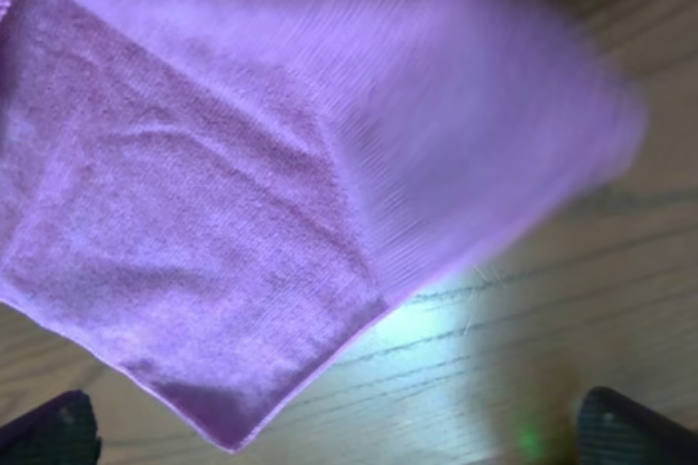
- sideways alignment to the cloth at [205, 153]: Left: 0.056 meters.
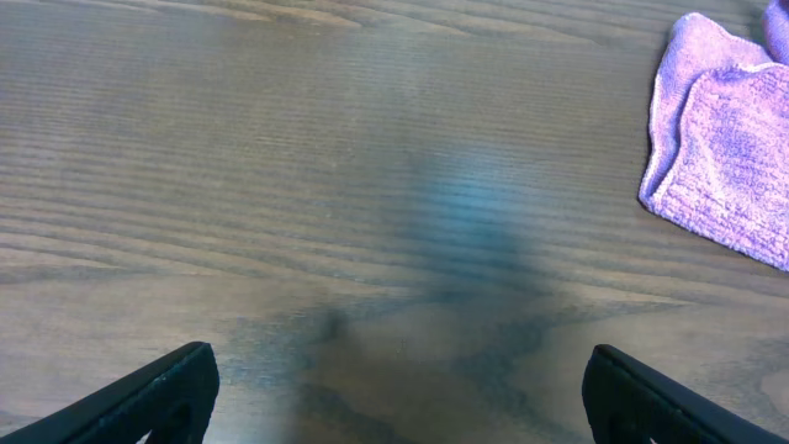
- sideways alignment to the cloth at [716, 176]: Right: 0.179 meters.
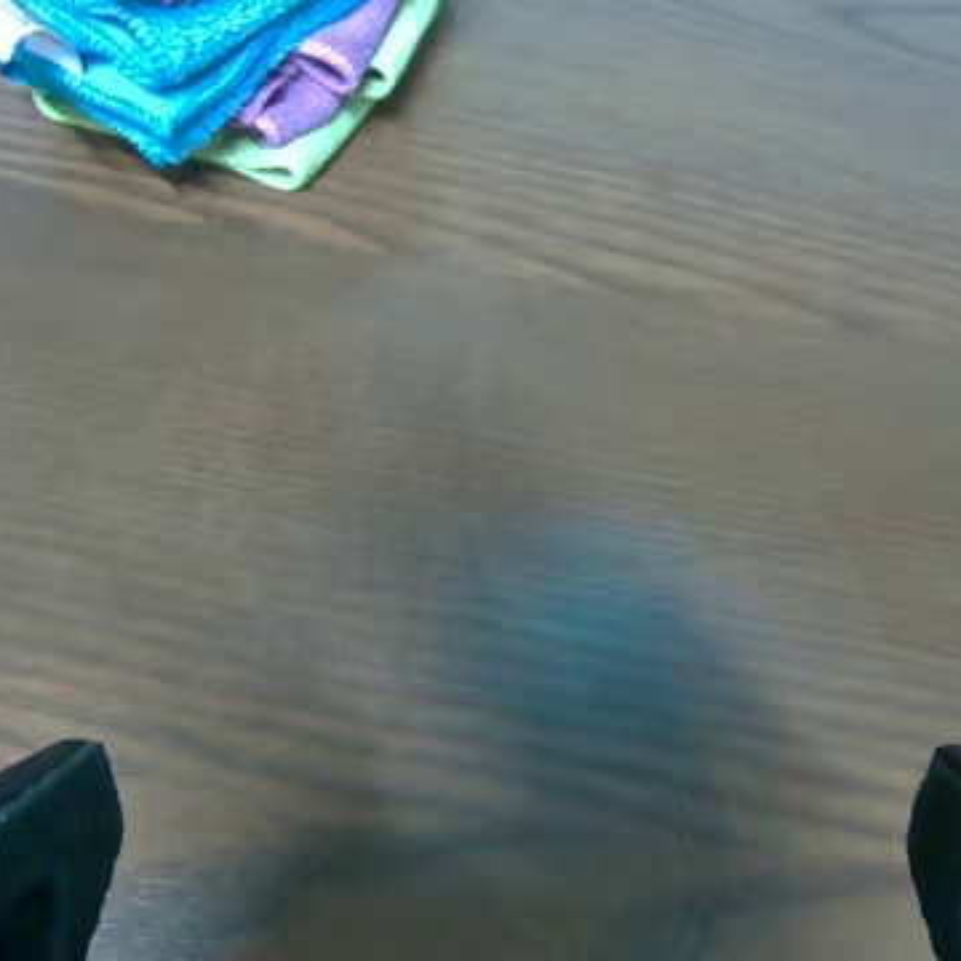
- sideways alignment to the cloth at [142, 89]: Left: 0.110 meters.
